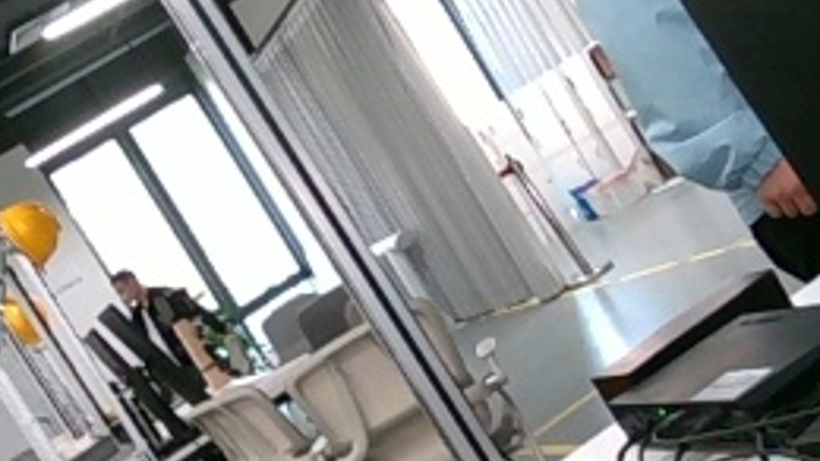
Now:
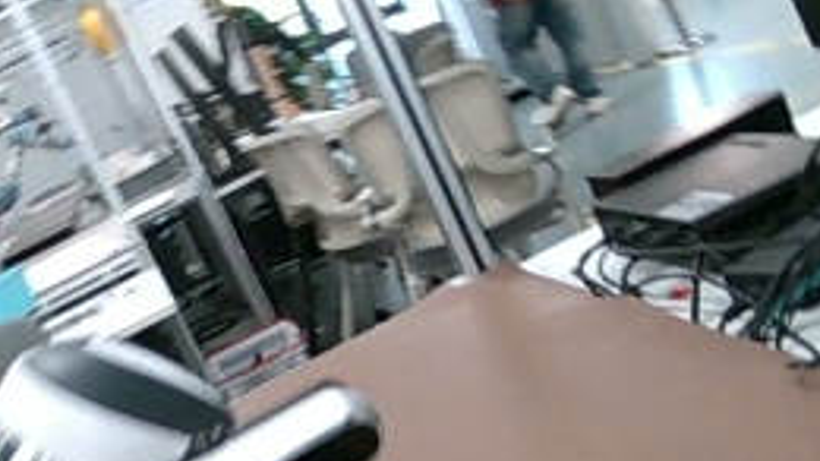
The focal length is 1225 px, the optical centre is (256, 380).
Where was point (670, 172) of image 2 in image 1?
[685, 359]
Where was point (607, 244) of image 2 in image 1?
[639, 440]
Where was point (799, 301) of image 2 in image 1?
out of view
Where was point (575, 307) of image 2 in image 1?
out of view
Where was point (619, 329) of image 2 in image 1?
out of view
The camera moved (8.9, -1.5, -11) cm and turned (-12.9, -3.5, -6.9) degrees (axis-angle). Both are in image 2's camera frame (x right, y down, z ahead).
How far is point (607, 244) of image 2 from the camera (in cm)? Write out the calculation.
Match in image 1: (639, 440)
Lens distortion: small
Corrected for the turn = (639, 440) rotated by (12.9, 3.5, 6.9) degrees = (734, 213)
Disparity in x = 734 - 607 = 127 px
Pixels from centre = 734 - 256 = 478 px
Depth = (focal length * move right - pixels from centre * move ahead) / disparity = (1225 * 8.9 - 478 * (-11)) / 127 = (10902.5 - (-5258)) / 127 = 16160.5 / 127 = 127.2 cm
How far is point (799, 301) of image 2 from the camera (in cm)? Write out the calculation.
Match in image 1: out of view, so can't triangulate
Depth by eye ~ 94.8 cm
